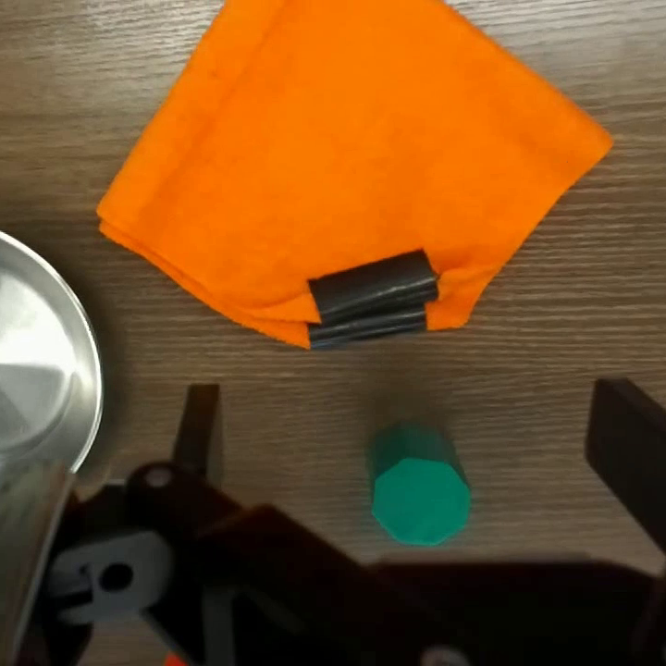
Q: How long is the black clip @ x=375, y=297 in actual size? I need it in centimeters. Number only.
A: 5.0
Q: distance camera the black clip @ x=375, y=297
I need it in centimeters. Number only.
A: 28.0
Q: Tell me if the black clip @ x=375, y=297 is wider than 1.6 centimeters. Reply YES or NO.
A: YES
